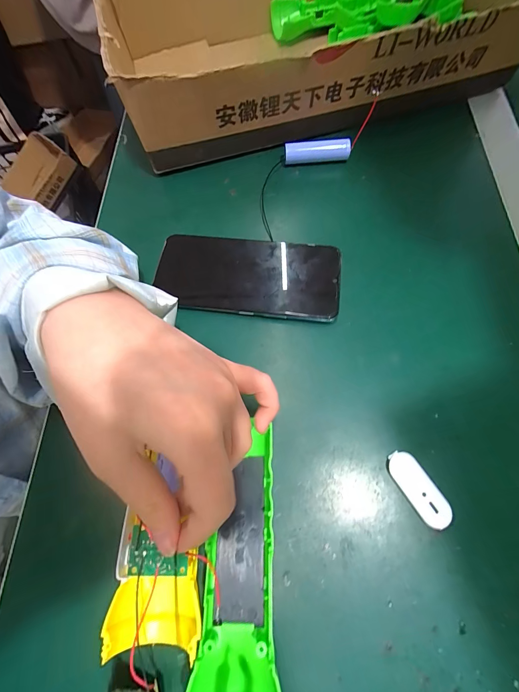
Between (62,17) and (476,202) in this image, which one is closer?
(476,202)

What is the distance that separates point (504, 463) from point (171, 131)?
1.241 feet

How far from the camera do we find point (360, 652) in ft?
0.55

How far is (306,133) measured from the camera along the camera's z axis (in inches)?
12.02

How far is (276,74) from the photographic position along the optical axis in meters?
0.24

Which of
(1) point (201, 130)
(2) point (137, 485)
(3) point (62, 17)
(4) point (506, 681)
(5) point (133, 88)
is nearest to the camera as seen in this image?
(2) point (137, 485)

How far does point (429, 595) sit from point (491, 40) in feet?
1.54

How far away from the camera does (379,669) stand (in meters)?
0.17

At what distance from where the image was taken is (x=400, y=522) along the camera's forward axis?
19.0 centimetres

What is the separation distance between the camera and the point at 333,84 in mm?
268

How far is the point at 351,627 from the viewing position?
0.17 meters

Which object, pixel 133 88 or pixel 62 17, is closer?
pixel 133 88

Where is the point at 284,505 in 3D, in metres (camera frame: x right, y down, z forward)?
(0.017, 0.108, 0.196)

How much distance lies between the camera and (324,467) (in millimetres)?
205

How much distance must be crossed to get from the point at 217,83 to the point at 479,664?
0.43 meters

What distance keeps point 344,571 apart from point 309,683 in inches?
2.33

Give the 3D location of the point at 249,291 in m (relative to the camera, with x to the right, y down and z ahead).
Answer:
(-0.009, -0.046, 0.245)

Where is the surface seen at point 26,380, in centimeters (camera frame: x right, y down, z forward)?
(-15.3, 2.2, 19.0)

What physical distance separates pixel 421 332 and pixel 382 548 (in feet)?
0.53

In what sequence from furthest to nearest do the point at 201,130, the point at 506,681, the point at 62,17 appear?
the point at 62,17
the point at 201,130
the point at 506,681

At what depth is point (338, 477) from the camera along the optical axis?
0.20 meters

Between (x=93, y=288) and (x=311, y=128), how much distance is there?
293 mm

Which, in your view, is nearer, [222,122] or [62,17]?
[222,122]
